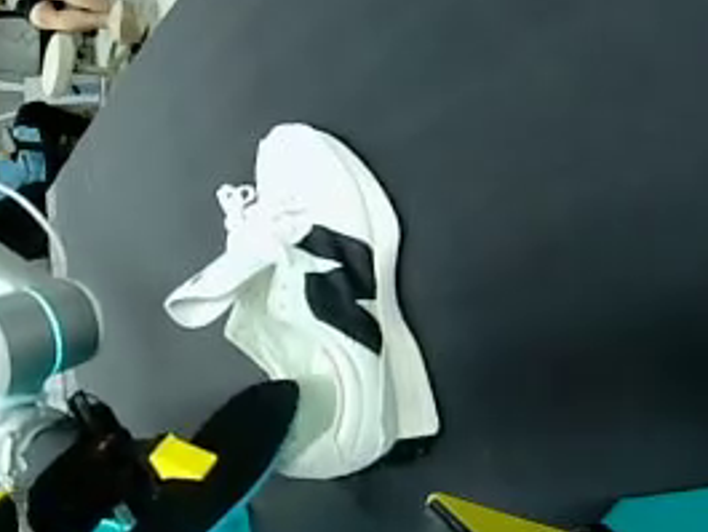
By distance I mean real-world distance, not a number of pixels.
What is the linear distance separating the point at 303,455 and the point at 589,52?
32.4cm

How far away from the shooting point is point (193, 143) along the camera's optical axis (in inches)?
26.41

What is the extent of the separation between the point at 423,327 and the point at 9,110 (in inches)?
128.07

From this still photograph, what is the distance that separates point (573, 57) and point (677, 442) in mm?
242

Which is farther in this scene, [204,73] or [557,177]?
[204,73]

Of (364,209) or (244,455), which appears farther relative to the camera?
(364,209)

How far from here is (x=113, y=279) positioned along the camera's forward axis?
86.0 cm

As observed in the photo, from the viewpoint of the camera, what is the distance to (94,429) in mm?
373

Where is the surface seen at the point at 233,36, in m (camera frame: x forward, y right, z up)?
(0.601, -0.127, 0.266)

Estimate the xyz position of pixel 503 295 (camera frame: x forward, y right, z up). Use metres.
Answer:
(0.379, 0.104, -0.019)

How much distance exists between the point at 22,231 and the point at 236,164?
1.912m

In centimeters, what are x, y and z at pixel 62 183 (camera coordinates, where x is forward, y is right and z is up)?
(106.9, -60.5, 18.3)

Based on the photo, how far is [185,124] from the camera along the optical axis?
2.240 ft

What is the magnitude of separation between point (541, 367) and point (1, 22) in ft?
12.284

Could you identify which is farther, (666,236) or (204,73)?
(204,73)

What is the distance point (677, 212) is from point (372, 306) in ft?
0.735

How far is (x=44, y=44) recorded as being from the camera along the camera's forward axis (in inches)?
118.46

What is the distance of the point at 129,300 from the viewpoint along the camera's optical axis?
812 mm

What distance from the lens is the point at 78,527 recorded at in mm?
358

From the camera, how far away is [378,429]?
1.238ft

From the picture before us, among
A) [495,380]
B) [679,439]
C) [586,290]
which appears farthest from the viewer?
[495,380]

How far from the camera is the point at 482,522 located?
85mm

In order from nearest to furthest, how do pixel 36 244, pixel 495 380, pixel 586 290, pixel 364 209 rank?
1. pixel 586 290
2. pixel 495 380
3. pixel 364 209
4. pixel 36 244
